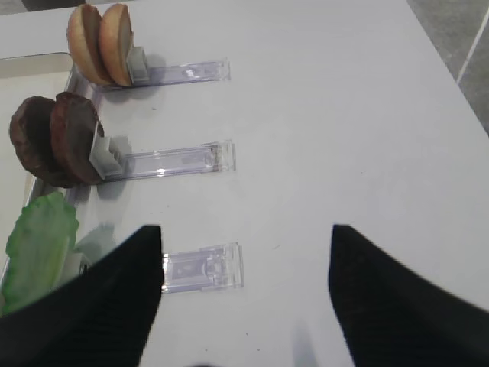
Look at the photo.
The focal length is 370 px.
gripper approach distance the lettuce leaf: 5.0 in
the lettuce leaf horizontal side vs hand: left
